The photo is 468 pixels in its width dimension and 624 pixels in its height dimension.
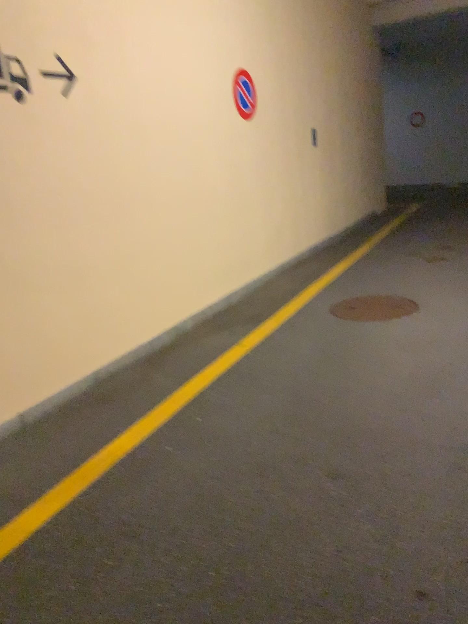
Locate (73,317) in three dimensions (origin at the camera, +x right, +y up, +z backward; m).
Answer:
(-1.09, -0.08, -3.52)

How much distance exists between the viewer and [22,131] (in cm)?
310

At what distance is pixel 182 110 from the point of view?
178 inches

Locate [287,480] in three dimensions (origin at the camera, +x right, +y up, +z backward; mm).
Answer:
(249, -797, -2354)

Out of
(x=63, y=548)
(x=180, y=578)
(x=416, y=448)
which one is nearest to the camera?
(x=180, y=578)

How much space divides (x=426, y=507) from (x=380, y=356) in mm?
1629

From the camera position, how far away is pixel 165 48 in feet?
14.0

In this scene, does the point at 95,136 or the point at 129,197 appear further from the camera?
the point at 129,197

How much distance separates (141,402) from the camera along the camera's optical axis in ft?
11.0

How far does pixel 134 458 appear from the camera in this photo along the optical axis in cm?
268

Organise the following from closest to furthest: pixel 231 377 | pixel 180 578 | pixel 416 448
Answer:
pixel 180 578 → pixel 416 448 → pixel 231 377

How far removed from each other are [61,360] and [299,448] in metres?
1.74

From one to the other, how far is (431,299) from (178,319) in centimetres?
231

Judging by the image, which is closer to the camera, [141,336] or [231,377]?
[231,377]

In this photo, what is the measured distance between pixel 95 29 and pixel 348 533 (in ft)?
11.5

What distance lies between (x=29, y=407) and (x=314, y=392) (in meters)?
1.79

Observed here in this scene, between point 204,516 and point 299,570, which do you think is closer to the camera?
point 299,570

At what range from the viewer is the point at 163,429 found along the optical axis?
9.74 feet

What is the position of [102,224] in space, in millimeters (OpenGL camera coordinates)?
(-942, 583, -3730)

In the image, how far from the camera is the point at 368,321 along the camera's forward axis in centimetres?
433

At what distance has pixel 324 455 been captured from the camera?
2.51 m

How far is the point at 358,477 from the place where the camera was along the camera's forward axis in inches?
90.9

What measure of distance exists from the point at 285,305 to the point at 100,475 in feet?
9.26
